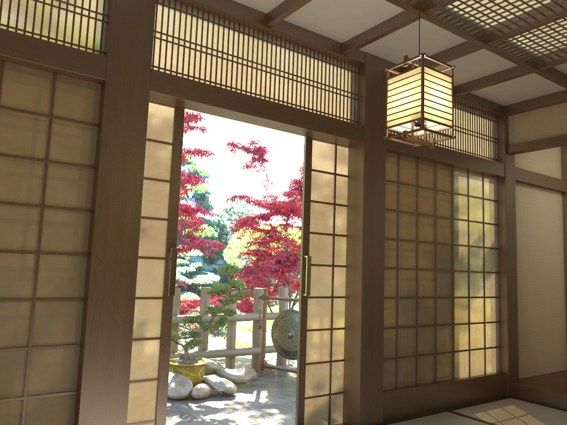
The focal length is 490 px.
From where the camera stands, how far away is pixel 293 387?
17.8 ft

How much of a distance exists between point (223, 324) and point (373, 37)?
11.2 ft

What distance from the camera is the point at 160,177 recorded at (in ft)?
10.4

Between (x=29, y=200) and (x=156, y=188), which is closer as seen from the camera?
(x=29, y=200)

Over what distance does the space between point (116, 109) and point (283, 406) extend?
3176mm

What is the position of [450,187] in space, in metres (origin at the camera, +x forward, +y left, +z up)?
(4.74, -1.61, 0.24)

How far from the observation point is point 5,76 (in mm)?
2598

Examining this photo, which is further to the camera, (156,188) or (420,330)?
(420,330)

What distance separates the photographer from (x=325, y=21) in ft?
11.8

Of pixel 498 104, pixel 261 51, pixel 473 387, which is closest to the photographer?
pixel 261 51

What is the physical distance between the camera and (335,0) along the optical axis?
3311 millimetres

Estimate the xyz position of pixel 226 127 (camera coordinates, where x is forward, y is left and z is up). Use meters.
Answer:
(10.37, 1.20, 1.81)

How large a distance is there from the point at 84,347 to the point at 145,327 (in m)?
0.45

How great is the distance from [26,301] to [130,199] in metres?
0.76

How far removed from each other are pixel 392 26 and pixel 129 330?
2.67 meters

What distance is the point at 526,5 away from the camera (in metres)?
3.20

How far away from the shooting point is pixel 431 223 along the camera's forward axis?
4529mm

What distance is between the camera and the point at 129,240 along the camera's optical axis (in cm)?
282

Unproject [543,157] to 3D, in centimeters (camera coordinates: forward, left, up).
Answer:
(578, -306, 64)

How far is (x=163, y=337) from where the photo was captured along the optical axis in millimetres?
3091

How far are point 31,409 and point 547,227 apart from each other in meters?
5.46

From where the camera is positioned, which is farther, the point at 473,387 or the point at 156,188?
the point at 473,387

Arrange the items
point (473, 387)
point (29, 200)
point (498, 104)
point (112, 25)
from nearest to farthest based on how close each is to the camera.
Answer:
point (29, 200) < point (112, 25) < point (473, 387) < point (498, 104)
